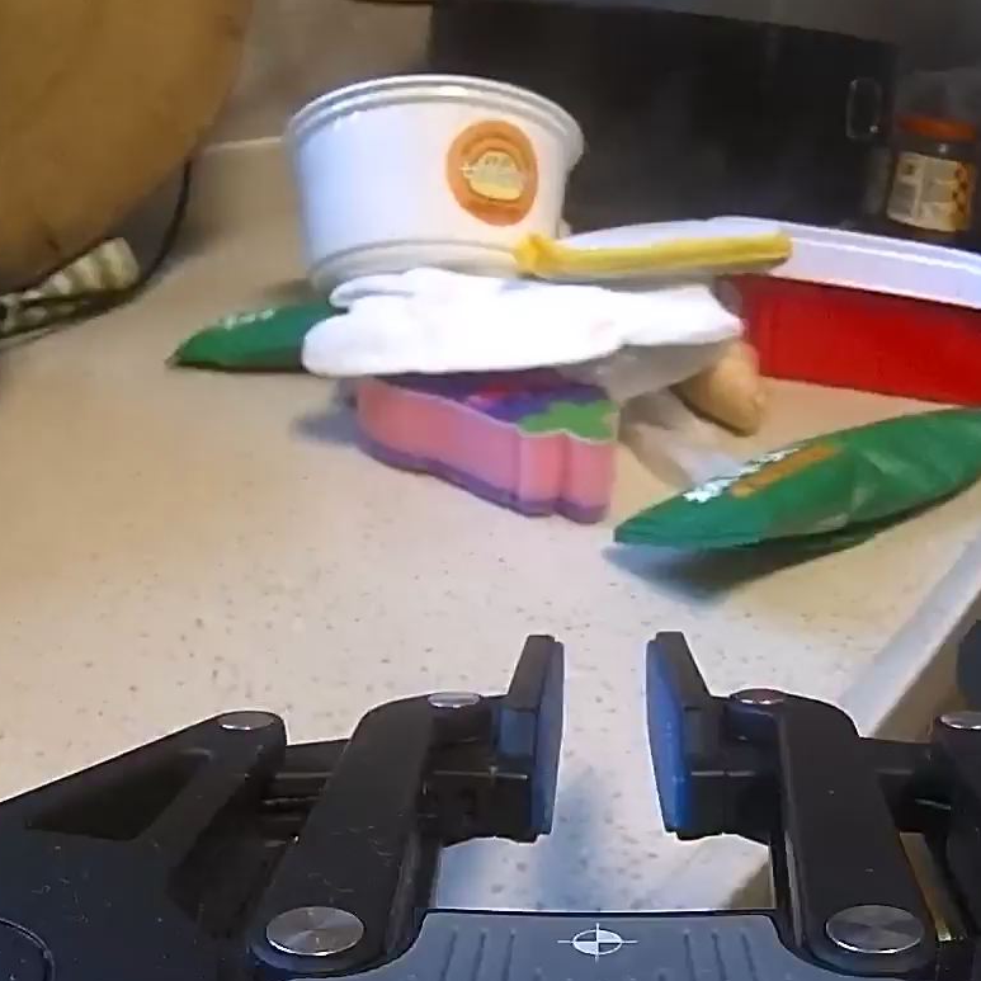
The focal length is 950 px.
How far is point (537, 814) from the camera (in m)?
0.105
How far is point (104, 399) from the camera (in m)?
0.370
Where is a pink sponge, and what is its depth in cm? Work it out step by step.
Location: (490, 446)
Edges: (472, 493), (489, 374)
Apparent span = √((489 - 472)² + (493 - 374)²) = 120 px
Actual span ≈ 4.2 cm
Distance from the camera = focal length · actual span / apparent span = 950 · 4.2 / 120 = 33.2 cm
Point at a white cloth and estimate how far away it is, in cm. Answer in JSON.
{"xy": [515, 325], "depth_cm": 33.2}
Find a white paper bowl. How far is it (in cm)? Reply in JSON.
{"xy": [427, 185], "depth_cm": 38.2}
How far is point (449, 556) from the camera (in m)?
0.290
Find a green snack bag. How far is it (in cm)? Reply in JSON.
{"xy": [830, 477], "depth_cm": 29.9}
